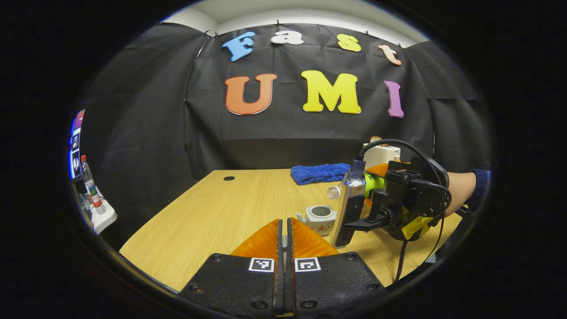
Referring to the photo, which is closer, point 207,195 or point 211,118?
point 207,195

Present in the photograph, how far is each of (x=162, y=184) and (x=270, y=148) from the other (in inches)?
25.85

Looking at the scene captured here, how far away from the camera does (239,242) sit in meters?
0.23

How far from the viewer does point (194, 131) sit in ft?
2.32

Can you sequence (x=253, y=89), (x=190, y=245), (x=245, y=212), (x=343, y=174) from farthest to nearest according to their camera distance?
(x=253, y=89) → (x=343, y=174) → (x=245, y=212) → (x=190, y=245)

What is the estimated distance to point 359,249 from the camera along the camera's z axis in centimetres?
19.4

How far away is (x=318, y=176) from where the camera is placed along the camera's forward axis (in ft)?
1.80

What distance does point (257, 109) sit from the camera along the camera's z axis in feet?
2.31

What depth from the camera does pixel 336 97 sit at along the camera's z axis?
2.189ft

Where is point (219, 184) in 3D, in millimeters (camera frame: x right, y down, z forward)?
(-264, 98, 552)

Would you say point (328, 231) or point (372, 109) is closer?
point (328, 231)

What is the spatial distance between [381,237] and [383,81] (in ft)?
3.24

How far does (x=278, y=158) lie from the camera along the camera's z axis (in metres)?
0.75

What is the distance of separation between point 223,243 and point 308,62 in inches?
39.24

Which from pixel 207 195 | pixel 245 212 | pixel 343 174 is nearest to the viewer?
pixel 245 212

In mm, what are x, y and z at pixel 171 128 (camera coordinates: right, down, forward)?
(-620, -221, 588)

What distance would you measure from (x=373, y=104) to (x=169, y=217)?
1.09m

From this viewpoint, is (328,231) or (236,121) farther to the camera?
(236,121)

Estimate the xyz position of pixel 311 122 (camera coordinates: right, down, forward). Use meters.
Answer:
(0.152, -0.245, 0.706)

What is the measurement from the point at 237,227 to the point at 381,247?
1.041 ft

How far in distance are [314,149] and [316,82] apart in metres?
0.44

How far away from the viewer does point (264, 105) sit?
702mm

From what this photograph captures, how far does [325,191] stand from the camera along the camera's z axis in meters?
0.47
